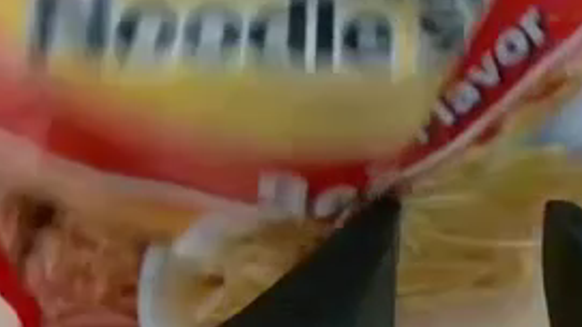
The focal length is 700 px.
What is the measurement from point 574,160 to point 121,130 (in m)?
0.062

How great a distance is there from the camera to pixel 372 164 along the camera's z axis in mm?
92

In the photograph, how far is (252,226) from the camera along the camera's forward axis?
100mm

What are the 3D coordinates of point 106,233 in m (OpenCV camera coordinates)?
(-0.025, 0.010, 0.104)

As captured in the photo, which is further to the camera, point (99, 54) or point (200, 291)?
point (200, 291)

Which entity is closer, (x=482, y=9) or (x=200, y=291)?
(x=482, y=9)

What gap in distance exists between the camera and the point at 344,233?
93 millimetres

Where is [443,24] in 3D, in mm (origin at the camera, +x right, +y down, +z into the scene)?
(18, -16, 80)

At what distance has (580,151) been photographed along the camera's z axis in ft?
0.311

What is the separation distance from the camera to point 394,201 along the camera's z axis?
0.099m

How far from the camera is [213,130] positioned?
8.7 cm

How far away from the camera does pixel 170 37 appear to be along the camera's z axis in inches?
3.26

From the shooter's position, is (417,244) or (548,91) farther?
(417,244)

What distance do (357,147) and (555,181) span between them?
0.033m

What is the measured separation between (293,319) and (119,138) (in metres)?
0.034

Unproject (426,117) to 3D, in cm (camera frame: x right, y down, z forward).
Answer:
(1.7, -0.6, 8.7)

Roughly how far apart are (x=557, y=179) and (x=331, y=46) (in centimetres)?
4.2

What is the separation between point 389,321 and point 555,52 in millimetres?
41

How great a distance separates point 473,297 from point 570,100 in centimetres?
5.2

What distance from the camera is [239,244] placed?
0.102 meters

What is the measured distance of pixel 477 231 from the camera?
10.7cm
